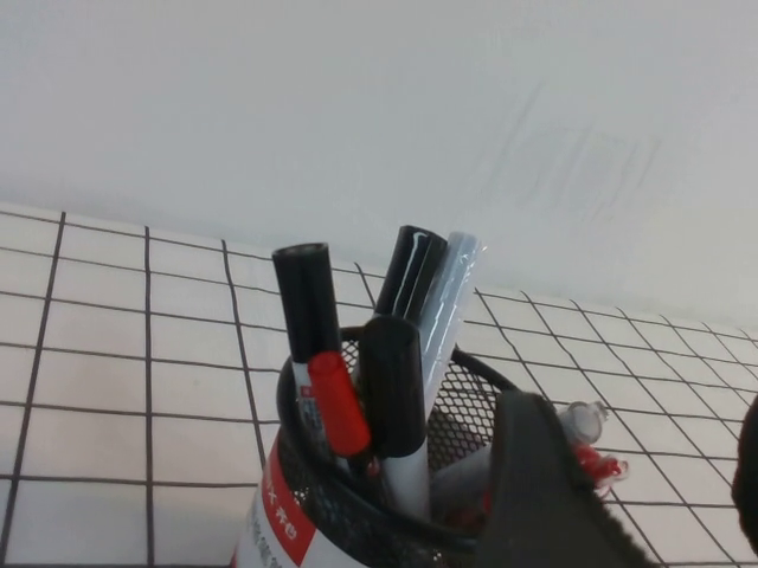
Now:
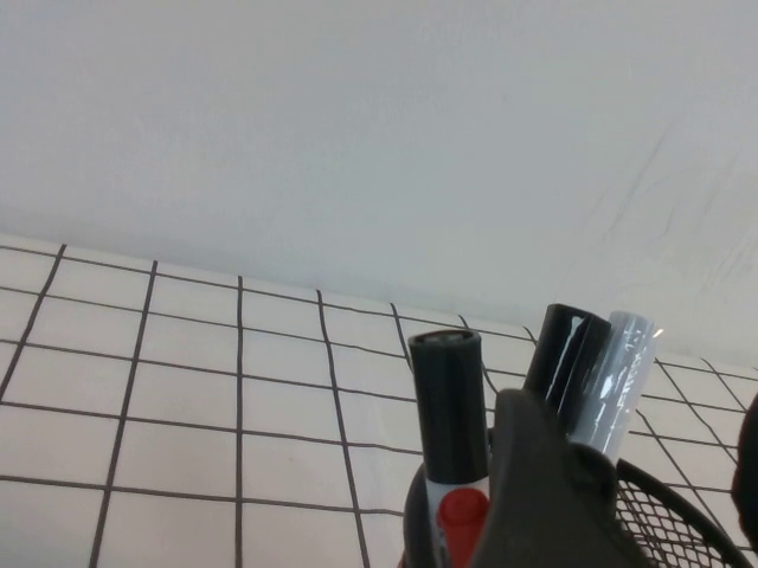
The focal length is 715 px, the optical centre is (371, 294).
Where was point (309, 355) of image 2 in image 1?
[214, 296]
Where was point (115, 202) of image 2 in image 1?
[22, 154]
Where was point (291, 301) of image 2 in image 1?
[197, 248]
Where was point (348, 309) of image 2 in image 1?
[251, 256]
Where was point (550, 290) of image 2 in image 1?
hidden
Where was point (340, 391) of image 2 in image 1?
[242, 326]
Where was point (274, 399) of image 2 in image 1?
[181, 332]
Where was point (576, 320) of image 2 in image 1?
[417, 235]
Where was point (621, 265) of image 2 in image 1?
[498, 216]
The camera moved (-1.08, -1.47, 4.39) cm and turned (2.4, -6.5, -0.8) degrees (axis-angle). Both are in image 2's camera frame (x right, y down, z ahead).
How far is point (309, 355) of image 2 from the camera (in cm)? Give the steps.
Same point in image 1: (214, 296)
Lens distortion: small
With the camera's turn undone = (214, 296) rotated by (-2.4, 6.5, 0.8) degrees = (297, 324)
Disparity in y = 324 - 355 = -31 px
Pixels from centre = 324 - 294 = 30 px
Depth = (focal length × move down - pixels from centre × move ahead) / disparity = (715 × (-1.47) - 30 × 4.39) / (-31) = (-1051.05 - 131.7) / (-31) = -1182.75 / (-31) = 38.2 cm
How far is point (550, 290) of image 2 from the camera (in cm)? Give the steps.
Same point in image 1: hidden, so can't triangulate
Depth ≈ 47.9 cm
